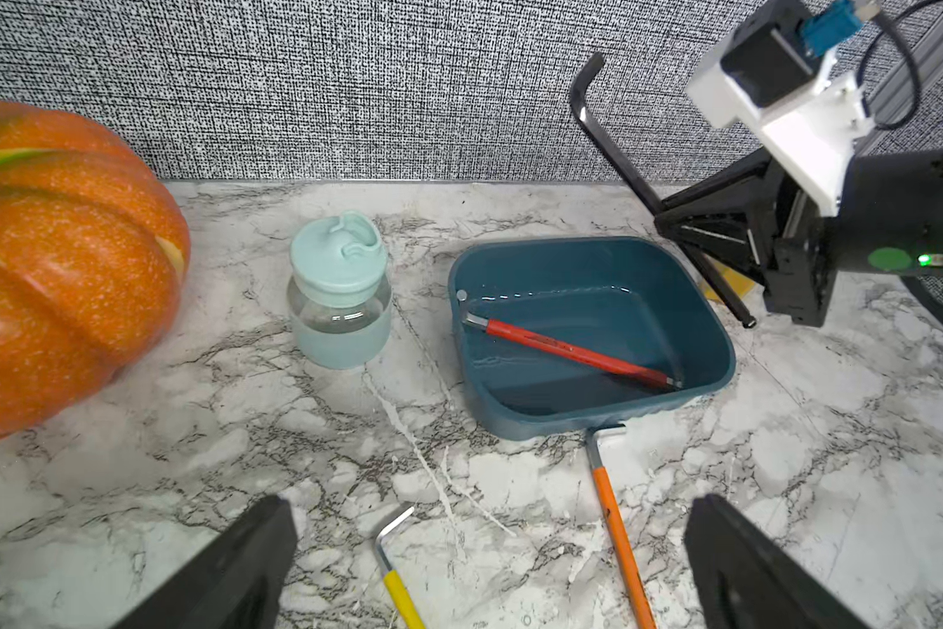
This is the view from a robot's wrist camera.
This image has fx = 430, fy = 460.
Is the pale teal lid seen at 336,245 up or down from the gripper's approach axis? You'd move down.
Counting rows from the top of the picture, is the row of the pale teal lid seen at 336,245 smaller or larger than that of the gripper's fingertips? The row number is smaller for the pale teal lid seen at 336,245.
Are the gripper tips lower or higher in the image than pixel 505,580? The gripper tips are higher in the image.
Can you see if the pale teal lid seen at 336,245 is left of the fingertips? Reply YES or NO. YES.
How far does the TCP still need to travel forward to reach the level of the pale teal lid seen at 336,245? Roughly 20.9 cm ahead of the tips.
